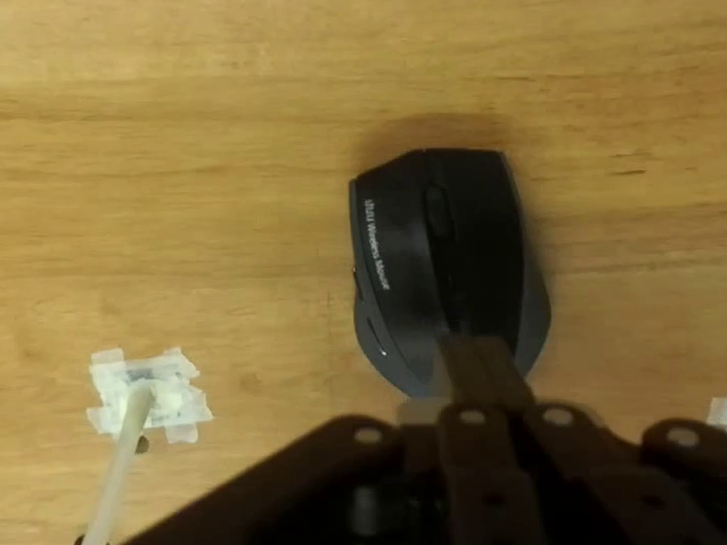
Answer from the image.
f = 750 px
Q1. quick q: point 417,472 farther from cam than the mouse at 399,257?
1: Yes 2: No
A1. 2

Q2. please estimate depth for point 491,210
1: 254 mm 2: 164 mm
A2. 1

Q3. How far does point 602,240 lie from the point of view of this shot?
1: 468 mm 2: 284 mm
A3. 2

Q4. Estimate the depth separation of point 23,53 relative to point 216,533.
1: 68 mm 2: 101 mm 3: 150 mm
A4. 3

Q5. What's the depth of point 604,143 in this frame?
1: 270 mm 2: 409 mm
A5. 1

